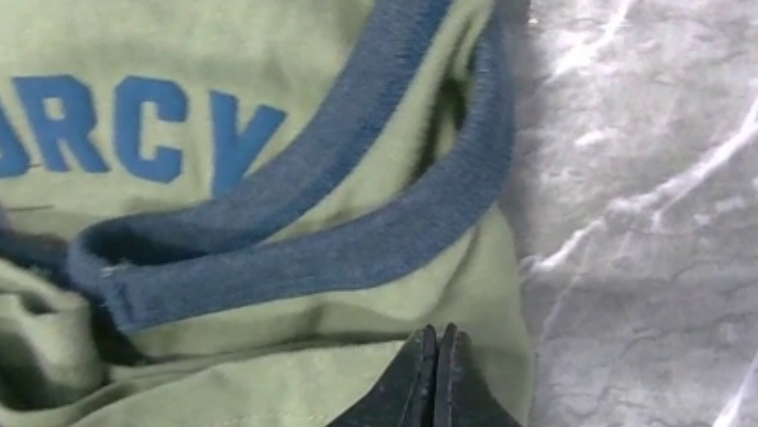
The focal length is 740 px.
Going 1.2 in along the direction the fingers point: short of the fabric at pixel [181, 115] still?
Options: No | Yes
Yes
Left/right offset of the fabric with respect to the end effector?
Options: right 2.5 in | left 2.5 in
left 2.5 in
